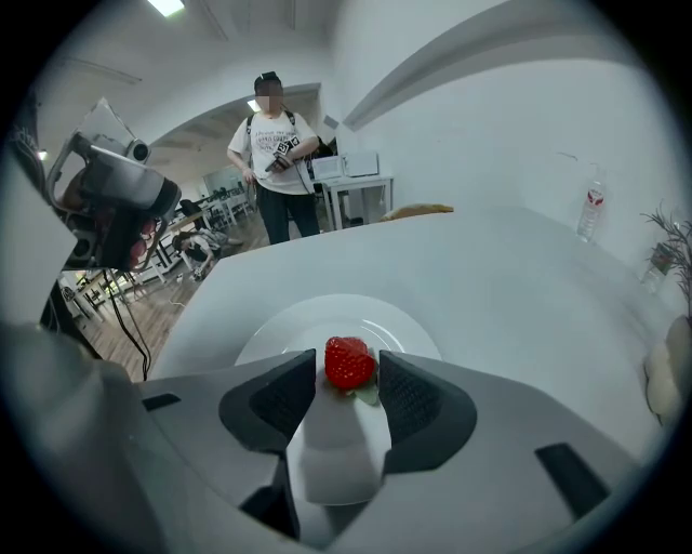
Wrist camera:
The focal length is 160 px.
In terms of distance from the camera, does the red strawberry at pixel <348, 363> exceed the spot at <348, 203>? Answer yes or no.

no

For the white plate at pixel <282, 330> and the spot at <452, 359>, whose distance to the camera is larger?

My answer is the white plate at pixel <282, 330>.

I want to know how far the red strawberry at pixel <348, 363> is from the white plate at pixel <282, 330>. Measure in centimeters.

They're about 6.7 centimeters apart.

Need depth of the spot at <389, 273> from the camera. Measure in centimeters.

Approximately 19.7 centimeters.

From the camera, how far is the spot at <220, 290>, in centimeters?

Roughly 20.8 centimeters.

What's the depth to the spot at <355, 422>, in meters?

It's 0.076 meters away.

